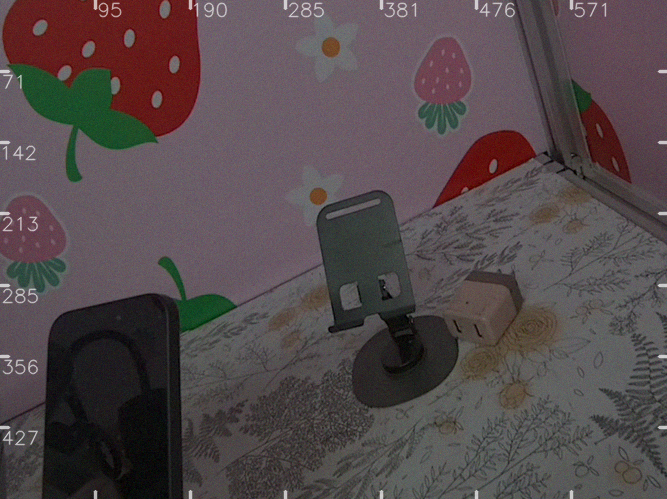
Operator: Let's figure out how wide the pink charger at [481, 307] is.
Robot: 4.3 centimetres
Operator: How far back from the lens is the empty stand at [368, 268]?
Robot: 38.4 centimetres
